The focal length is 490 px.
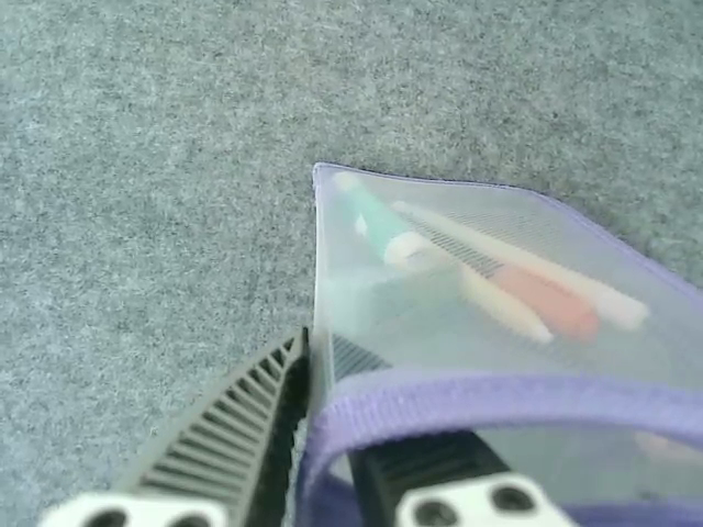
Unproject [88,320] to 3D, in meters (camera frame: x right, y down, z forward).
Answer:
(-0.139, 0.030, 0.265)

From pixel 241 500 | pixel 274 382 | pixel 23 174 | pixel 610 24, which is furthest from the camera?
pixel 610 24

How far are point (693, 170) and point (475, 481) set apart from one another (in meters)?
0.291

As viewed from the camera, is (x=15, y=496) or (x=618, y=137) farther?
(x=618, y=137)

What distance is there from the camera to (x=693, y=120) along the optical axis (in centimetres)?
29.4

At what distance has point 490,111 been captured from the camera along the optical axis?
290mm

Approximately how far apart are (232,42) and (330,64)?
58 mm

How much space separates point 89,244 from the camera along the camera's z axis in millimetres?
270

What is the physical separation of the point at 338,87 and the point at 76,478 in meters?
0.253

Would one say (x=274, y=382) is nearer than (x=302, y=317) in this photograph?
Yes

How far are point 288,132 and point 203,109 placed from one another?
50 millimetres

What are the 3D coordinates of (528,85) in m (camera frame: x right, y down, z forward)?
(0.106, -0.105, 0.293)

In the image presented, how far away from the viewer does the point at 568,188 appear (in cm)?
28.6

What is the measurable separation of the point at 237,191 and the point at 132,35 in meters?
0.112

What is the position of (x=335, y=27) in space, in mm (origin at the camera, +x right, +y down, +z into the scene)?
(-8, -139, 293)

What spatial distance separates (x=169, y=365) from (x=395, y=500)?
0.694 feet

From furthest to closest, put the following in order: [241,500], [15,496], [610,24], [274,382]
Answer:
[610,24], [15,496], [274,382], [241,500]

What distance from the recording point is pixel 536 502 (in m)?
0.073

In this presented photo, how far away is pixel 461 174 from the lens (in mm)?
284

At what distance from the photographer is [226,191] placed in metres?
0.277

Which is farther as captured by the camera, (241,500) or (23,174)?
(23,174)

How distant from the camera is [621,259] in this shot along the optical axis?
0.269 metres

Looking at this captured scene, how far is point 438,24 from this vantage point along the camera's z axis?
11.66 inches
